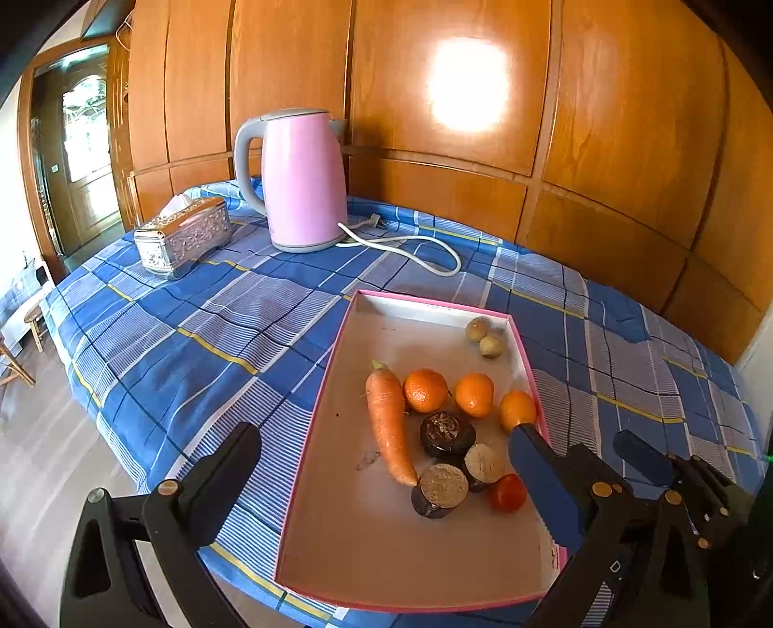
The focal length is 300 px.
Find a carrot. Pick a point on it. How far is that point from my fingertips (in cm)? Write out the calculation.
Where the fingertips would meet: pixel (383, 414), depth: about 13.1 cm
Carrot: pixel (382, 387), depth: about 23.5 cm
Ahead = object depth - fingertip depth = 23.5 - 13.1 = 10.4 cm
Right of the fingertips: about -0.1 cm
Down from the fingertips: about 0.5 cm
Total distance = sqrt(ahead^2 + right^2 + down^2) = sqrt(10.4^2 + (-0.1)^2 + 0.5^2) = 10.4 cm
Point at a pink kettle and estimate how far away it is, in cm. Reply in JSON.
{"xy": [304, 186], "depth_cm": 40.8}
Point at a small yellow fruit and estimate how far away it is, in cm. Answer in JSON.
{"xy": [479, 325], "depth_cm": 32.1}
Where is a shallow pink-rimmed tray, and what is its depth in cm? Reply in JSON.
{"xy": [355, 546], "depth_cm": 16.4}
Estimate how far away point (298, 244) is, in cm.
46.4
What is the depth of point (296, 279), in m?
0.405
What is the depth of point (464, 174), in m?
0.484
